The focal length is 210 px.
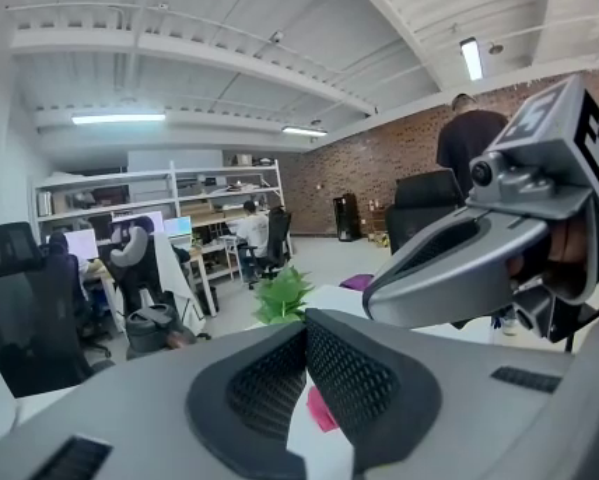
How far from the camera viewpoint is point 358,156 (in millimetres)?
4628

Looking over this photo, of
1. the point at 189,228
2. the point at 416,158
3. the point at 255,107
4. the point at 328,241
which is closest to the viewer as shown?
the point at 189,228

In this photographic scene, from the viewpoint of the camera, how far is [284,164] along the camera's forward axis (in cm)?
574.5

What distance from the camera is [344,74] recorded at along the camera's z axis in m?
2.539

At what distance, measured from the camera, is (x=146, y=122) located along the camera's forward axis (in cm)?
269.7

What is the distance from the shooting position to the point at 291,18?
1.384 meters

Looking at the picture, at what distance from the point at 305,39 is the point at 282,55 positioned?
1.209ft

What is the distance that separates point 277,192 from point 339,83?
2303 millimetres

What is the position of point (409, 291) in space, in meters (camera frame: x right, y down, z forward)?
(0.054, 0.027, 0.098)

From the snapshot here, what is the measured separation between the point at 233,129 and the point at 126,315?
3.710 meters

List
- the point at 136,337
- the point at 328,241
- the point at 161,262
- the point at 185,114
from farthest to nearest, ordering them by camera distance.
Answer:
the point at 328,241 > the point at 185,114 > the point at 161,262 > the point at 136,337

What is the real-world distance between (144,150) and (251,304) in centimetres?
350.8

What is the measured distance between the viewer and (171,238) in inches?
88.52

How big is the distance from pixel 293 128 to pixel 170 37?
2660mm

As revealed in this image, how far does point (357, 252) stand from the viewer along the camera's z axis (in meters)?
3.956

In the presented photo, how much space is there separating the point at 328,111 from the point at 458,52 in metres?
2.621

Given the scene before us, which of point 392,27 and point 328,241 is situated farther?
point 328,241

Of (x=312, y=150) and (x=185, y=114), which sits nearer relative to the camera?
(x=185, y=114)

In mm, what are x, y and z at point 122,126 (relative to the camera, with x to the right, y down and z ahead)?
(-2834, -1683, 2453)

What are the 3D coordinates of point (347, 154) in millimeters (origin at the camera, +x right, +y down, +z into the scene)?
(1183, -2064, 4764)

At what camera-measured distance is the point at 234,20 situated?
129.2 cm

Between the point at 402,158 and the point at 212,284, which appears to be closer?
the point at 212,284

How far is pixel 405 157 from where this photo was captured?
4.020m
